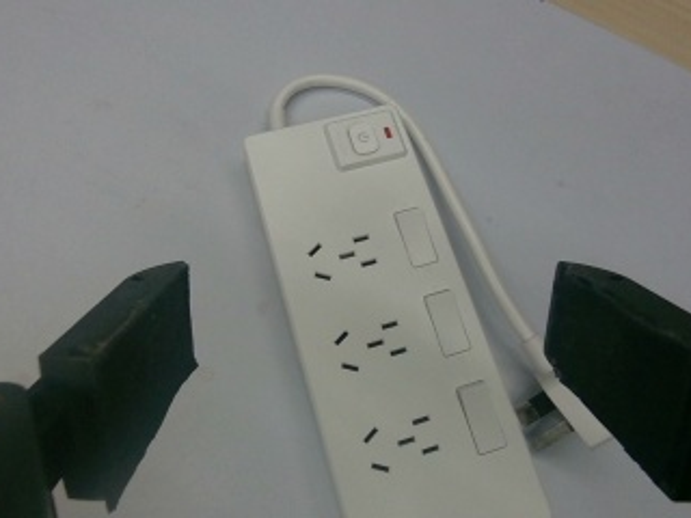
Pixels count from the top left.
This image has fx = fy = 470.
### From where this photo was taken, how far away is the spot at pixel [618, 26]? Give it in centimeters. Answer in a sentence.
The estimated depth of the spot at pixel [618, 26] from the camera is 33.4 cm.

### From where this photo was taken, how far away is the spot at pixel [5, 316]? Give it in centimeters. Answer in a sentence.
The estimated depth of the spot at pixel [5, 316] from the camera is 22.6 cm.

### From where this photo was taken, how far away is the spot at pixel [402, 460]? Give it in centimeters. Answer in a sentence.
The estimated depth of the spot at pixel [402, 460] from the camera is 20.2 cm.

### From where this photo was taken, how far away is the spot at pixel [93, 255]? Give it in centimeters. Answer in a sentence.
The estimated depth of the spot at pixel [93, 255] from the camera is 24.0 cm.

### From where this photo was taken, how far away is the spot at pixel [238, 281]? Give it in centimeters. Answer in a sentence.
The estimated depth of the spot at pixel [238, 281] from the camera is 24.3 cm.

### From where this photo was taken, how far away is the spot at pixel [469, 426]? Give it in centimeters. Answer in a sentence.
The estimated depth of the spot at pixel [469, 426] from the camera is 20.8 cm.

